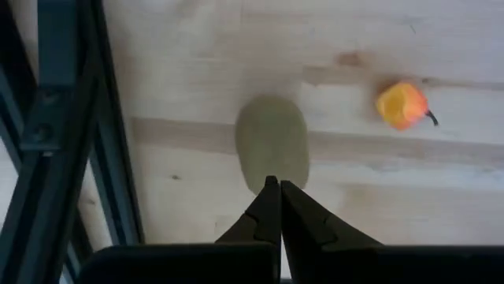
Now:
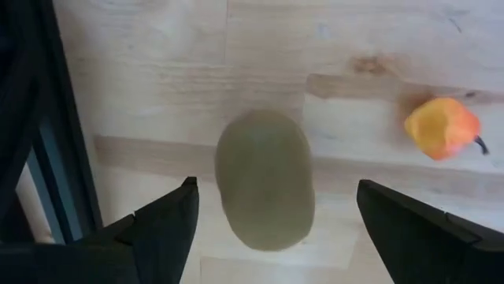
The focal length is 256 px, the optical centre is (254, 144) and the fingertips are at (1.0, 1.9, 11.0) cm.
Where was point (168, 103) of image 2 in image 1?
[194, 91]
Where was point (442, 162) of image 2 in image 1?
[404, 133]
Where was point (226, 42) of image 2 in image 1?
[240, 42]
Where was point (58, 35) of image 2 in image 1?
[107, 39]
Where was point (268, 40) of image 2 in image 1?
[273, 40]
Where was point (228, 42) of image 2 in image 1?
[242, 42]
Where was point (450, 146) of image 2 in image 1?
[407, 120]
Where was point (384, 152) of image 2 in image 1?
[360, 126]
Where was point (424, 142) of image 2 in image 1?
[389, 117]
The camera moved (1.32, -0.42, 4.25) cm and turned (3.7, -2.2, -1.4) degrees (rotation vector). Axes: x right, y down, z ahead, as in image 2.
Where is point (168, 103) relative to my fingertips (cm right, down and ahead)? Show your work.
Match in image 1: (194, 91)
Lens distortion: small
With the camera's turn undone = (194, 91) rotated by (-3.7, 2.2, 1.4) degrees = (206, 107)
Shift in x = 206 - 168 = 38 px
Pixels from centre = 206 - 254 = -48 px
Depth = (focal length × move right - pixels from centre × move ahead) / shift = (256 × 1.32 - (-48) × 4.25) / 38 = (337.92 - (-204)) / 38 = 541.92 / 38 = 14.3 cm
Right of the camera = (x - centre x) × depth / focal length = (168 - 254) × 14.3 / 256 = -4.8 cm
Down from the camera = (y - centre y) × depth / focal length = (103 - 144) × 14.3 / 256 = -2.3 cm
Offset = (right, down, depth) - fingertips = (-4.8, -2.3, 14.3) - (1.0, 1.9, 11.0) = (-5.8, -4.2, 3.3) cm
Between the fingers? no
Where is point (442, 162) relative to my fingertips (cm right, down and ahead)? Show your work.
Match in image 1: (404, 133)
Lens distortion: small
With the camera's turn undone = (404, 133) rotated by (-3.7, 2.2, 1.4) degrees = (418, 153)
Shift in x = 418 - 442 = -24 px
Pixels from centre = 418 - 254 = 164 px
Depth = (focal length × move right - pixels from centre × move ahead) / shift = (256 × 1.32 - 164 × 4.25) / (-24) = (337.92 - 697) / (-24) = -359.08 / (-24) = 15.0 cm
Right of the camera ≈ 11.2 cm
Down from the camera ≈ 1.1 cm
Offset = (right, down, depth) - fingertips = (11.2, 1.1, 15.0) - (1.0, 1.9, 11.0) = (10.2, -0.8, 4.0) cm
Between the fingers? no
